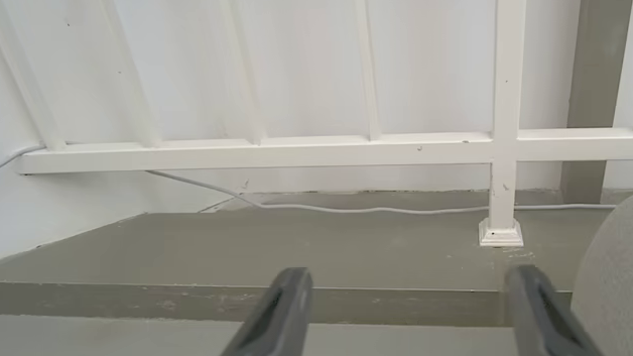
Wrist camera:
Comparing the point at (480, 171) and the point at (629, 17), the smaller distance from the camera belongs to the point at (629, 17).
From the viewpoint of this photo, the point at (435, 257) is 79.0 cm away.
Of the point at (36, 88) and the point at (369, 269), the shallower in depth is the point at (369, 269).
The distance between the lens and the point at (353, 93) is 101.8 cm.
